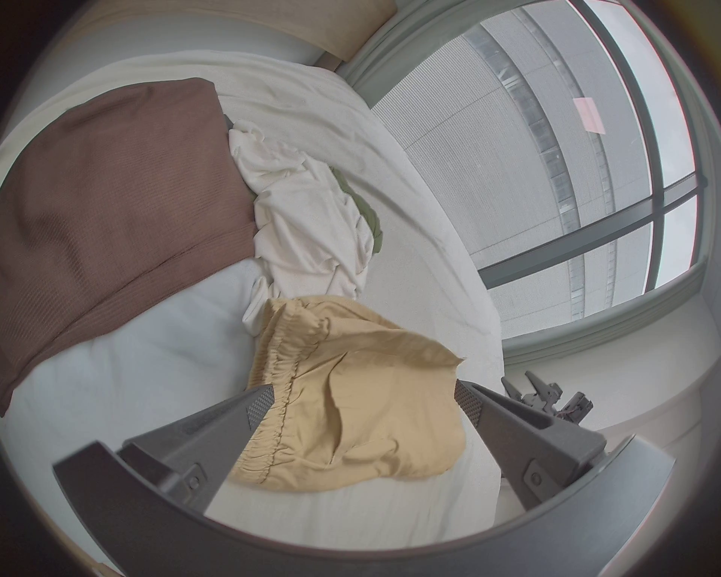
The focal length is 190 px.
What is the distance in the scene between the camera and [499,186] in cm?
89.7

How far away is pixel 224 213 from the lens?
0.147m

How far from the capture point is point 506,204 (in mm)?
950

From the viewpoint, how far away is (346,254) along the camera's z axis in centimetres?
22.6

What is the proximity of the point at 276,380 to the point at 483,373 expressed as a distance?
784 millimetres

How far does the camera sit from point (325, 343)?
145 mm

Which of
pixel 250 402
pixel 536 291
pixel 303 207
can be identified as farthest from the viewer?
pixel 536 291

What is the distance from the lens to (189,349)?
11.6 cm

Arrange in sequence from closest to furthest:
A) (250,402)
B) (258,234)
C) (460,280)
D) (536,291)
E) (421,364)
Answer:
1. (250,402)
2. (258,234)
3. (421,364)
4. (460,280)
5. (536,291)

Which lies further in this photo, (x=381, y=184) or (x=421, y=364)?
(x=381, y=184)

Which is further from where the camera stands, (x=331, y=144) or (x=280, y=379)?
(x=331, y=144)

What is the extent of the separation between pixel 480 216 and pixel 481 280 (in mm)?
416

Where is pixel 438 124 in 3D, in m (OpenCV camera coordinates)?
(0.411, -0.864, 0.788)

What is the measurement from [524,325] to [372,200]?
177.3 cm

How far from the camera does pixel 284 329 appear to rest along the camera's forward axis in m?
0.130

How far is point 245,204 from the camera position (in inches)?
6.61

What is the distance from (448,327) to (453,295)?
140mm

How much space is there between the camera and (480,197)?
98.5 centimetres

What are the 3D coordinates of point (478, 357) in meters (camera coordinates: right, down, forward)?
(0.447, 0.257, 0.637)

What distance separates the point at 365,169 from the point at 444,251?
42.0 centimetres

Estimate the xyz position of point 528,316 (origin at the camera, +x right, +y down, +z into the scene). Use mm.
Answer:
(1447, 234, 1339)

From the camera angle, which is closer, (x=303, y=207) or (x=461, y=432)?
(x=303, y=207)

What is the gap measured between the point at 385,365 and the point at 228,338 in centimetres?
20.0
